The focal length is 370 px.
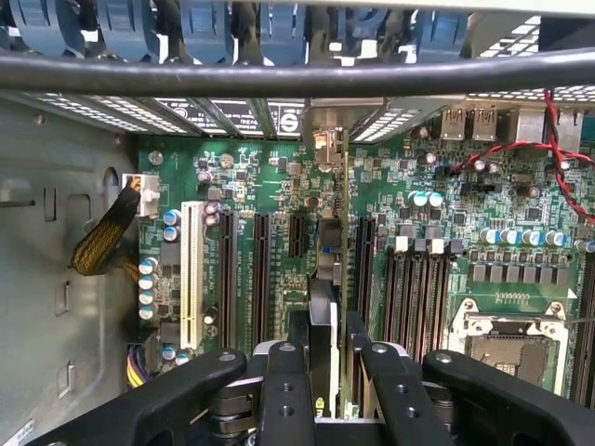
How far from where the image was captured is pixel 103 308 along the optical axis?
201 millimetres

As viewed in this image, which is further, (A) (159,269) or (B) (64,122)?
(A) (159,269)

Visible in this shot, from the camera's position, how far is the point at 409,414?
0.075m

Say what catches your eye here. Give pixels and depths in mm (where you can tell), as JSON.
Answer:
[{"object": "processor socket", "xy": [507, 334], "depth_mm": 228}, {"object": "green motherboard", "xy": [279, 177], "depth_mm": 221}, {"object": "gpu", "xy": [323, 265]}]

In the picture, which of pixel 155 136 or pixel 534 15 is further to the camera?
pixel 155 136

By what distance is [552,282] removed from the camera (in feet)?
0.731

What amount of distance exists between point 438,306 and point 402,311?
2.2cm

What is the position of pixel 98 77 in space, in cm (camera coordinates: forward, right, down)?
(7.5, -4.1, -3.1)

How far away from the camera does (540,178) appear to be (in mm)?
221

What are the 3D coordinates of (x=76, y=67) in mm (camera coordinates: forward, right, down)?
(74, -45, -33)

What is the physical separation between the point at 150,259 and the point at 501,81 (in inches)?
7.98

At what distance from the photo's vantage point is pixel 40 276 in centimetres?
14.9

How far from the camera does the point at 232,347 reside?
0.226 metres

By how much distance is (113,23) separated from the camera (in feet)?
0.301

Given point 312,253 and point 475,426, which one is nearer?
point 475,426

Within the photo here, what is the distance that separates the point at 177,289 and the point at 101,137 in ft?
0.318

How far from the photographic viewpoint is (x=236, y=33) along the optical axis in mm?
102

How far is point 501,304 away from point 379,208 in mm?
99
